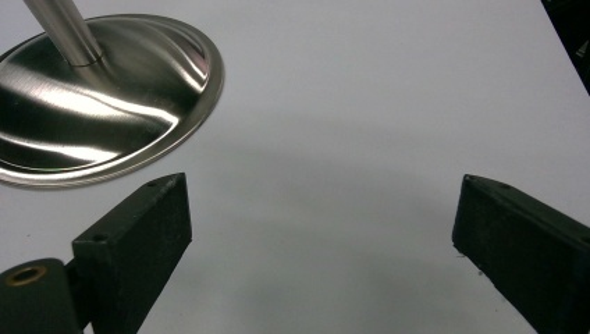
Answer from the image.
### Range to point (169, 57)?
Depth: 180 mm.

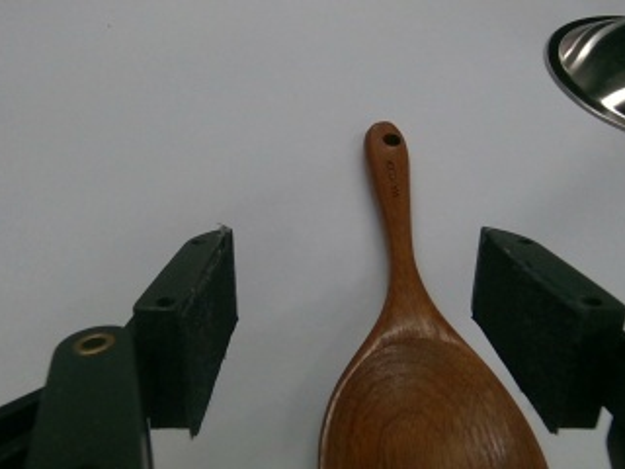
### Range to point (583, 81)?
Depth: 271 mm.

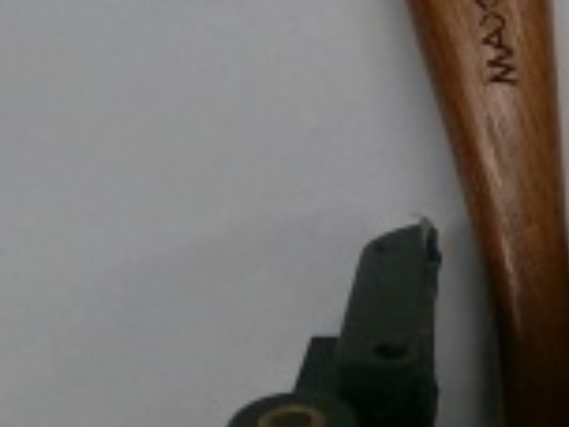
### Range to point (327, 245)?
Depth: 119 mm.

